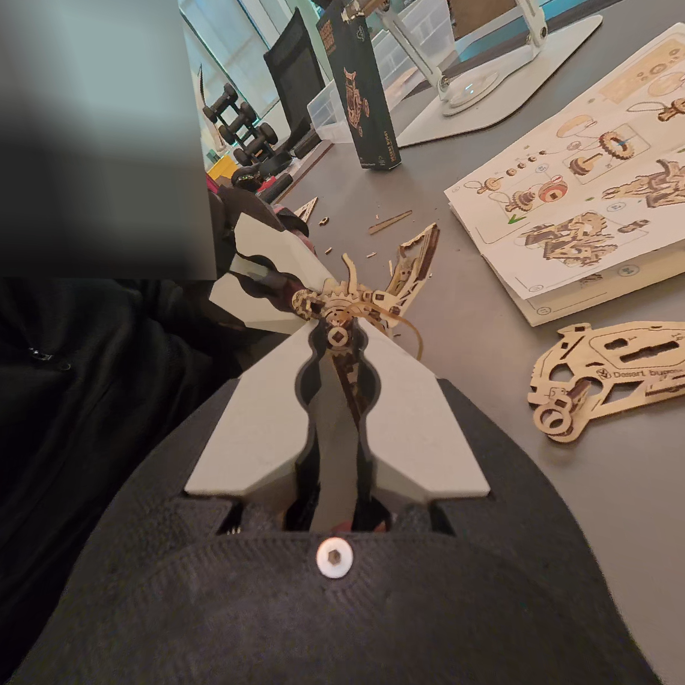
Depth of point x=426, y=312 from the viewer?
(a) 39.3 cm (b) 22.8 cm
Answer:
b
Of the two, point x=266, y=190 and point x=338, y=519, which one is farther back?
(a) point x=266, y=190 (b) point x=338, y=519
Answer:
a
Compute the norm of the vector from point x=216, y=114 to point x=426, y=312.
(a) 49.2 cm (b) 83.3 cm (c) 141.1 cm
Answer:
c
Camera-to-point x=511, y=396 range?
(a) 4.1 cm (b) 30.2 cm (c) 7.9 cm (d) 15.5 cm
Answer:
d
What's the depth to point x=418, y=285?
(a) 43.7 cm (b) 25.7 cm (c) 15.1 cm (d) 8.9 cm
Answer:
c
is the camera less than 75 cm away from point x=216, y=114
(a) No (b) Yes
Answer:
a
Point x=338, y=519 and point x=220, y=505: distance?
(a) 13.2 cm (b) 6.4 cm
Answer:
a
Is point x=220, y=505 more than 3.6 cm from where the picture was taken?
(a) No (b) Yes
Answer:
b
